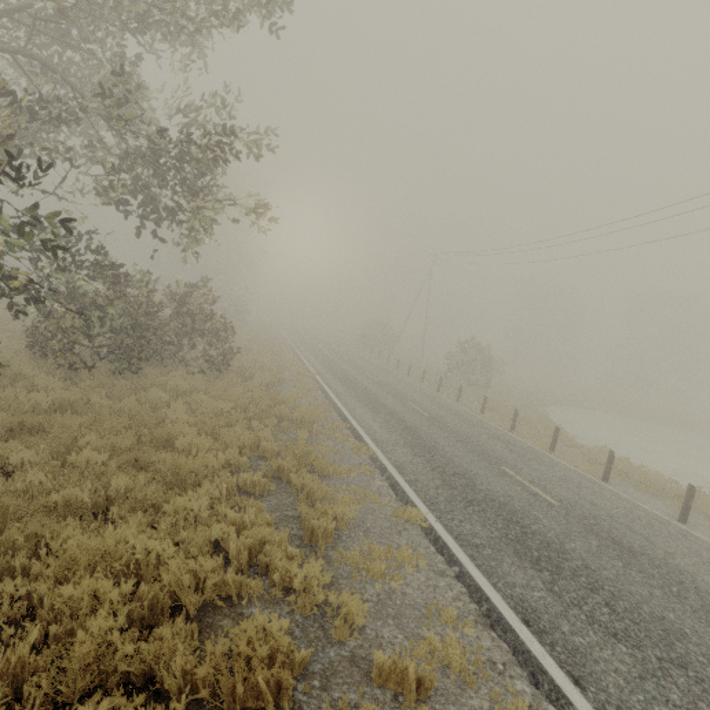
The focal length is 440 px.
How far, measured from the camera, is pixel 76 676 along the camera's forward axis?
3.57 m

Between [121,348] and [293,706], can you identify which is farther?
[121,348]

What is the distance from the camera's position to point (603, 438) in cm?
2647

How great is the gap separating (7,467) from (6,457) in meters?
0.18

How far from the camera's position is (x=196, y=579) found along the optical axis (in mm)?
5287

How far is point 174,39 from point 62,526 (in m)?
11.5

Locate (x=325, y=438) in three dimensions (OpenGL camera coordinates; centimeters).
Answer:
(-87, -233, -1238)

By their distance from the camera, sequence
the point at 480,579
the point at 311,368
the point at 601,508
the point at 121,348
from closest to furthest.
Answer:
the point at 480,579 < the point at 601,508 < the point at 121,348 < the point at 311,368

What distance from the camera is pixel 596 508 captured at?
10.9 meters

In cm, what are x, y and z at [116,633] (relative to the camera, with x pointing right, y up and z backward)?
(-214, -248, -384)

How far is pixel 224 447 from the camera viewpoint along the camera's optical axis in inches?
372

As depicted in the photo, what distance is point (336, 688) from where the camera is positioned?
431 centimetres

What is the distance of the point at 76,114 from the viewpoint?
8.57 m

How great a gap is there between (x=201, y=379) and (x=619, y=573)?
12230mm

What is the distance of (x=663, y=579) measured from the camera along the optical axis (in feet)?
25.8

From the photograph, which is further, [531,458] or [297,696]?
[531,458]

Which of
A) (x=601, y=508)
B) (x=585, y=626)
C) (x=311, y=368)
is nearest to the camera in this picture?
(x=585, y=626)

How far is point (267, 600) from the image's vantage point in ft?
17.3

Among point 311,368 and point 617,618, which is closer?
point 617,618

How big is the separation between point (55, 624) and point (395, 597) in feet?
12.9
